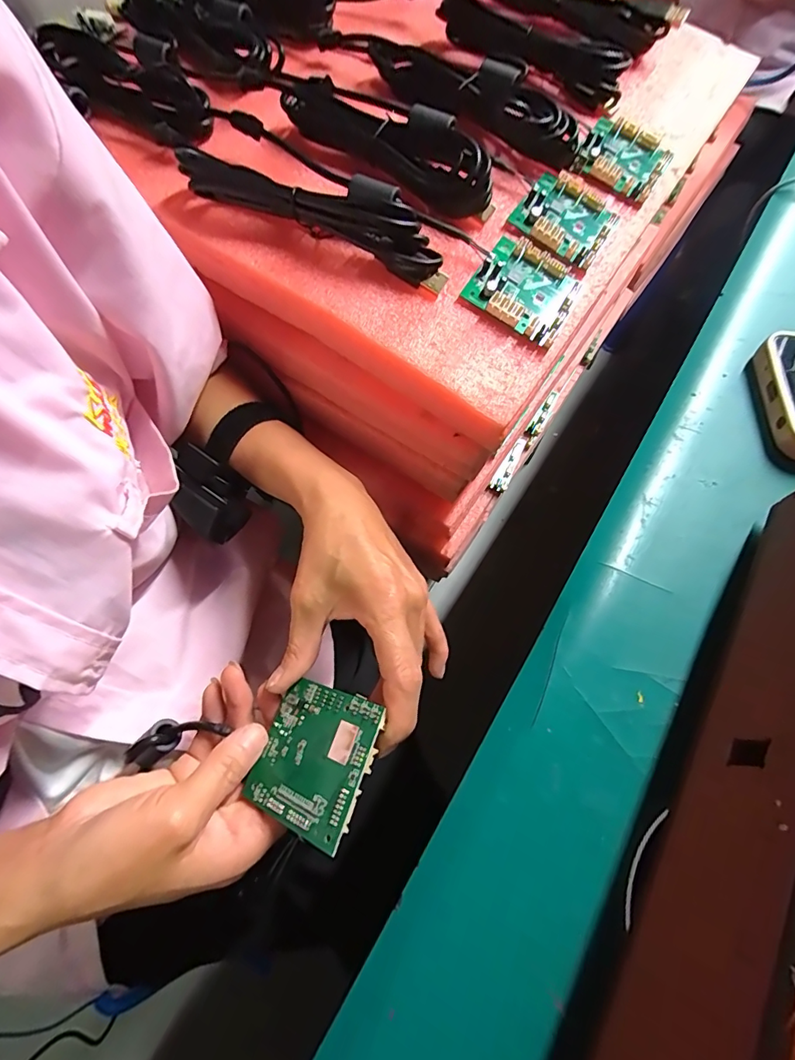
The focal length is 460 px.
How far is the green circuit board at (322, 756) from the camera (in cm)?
20.6
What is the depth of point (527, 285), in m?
0.257
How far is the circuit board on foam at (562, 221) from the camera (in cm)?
28.8
